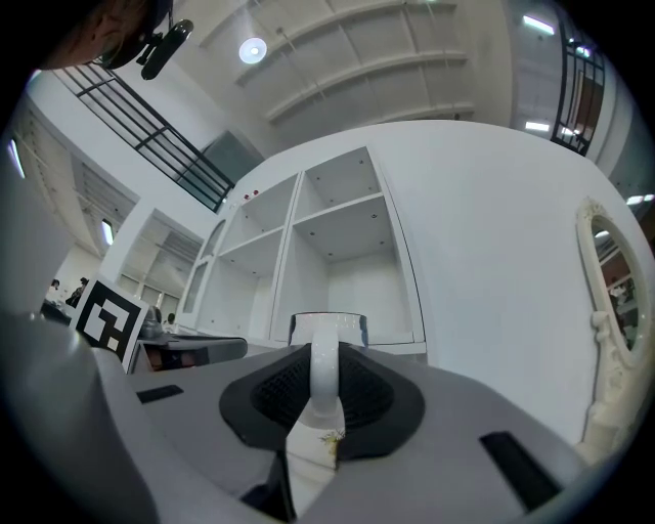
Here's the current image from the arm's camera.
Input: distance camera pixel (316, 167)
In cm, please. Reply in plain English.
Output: The z-distance from the camera to pixel (316, 167) is 56.1 centimetres.
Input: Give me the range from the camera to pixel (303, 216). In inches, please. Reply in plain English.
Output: The z-distance from the camera to pixel (303, 216) is 19.6 inches.
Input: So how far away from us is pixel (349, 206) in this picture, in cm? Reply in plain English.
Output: Pixel (349, 206) appears at a camera distance of 36.2 centimetres.
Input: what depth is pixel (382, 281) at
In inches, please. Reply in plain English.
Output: Pixel (382, 281) appears at a camera distance of 19.4 inches.
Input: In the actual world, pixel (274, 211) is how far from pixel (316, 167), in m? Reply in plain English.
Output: A string stretched from pixel (274, 211) to pixel (316, 167) would measure 0.344 metres.
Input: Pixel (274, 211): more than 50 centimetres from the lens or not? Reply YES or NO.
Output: YES
